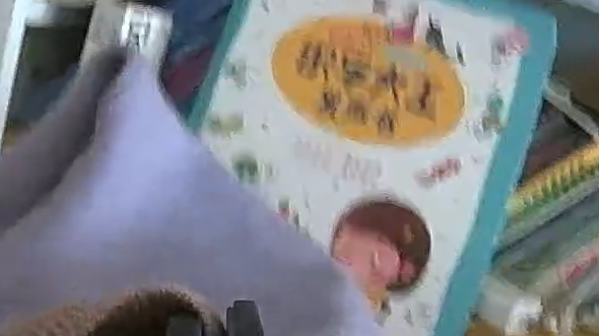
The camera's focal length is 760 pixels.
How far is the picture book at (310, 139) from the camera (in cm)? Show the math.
Physical size ≈ 24.1 cm
Endpoints: (198, 100), (506, 209)
Apparent size = √((506 - 198)² + (209 - 100)²) = 327 px
Distance from the camera = focal length × physical size / apparent size = 760 × 24.1 / 327 = 56.0 cm
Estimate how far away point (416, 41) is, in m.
0.540
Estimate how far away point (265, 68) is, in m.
0.566
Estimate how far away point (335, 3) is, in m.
0.561
